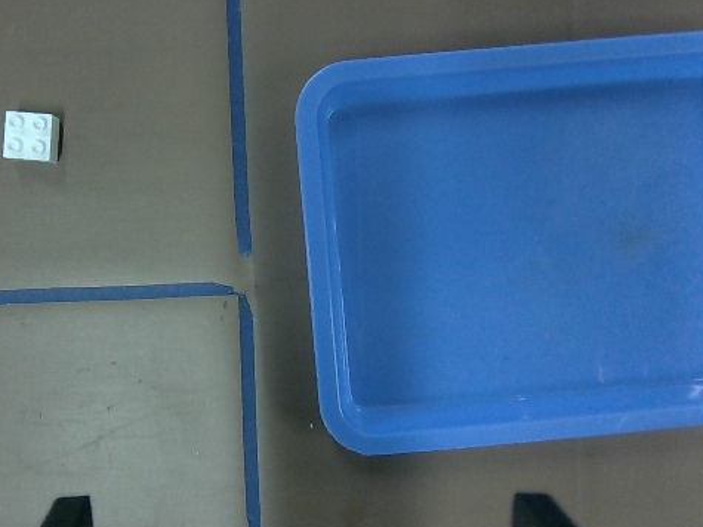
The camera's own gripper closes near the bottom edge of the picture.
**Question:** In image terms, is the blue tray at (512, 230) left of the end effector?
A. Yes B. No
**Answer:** B.

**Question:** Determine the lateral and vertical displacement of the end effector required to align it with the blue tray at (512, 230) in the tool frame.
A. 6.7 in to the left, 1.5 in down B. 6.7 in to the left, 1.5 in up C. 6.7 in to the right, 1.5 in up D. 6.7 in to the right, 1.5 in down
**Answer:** C.

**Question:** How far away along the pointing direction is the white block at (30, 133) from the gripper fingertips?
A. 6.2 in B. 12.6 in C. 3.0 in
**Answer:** B.

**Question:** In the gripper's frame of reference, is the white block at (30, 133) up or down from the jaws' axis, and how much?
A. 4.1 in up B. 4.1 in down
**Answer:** A.

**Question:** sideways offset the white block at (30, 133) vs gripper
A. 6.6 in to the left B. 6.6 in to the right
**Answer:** A.

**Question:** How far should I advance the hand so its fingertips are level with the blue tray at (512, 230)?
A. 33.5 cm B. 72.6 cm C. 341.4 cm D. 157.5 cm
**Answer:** A.

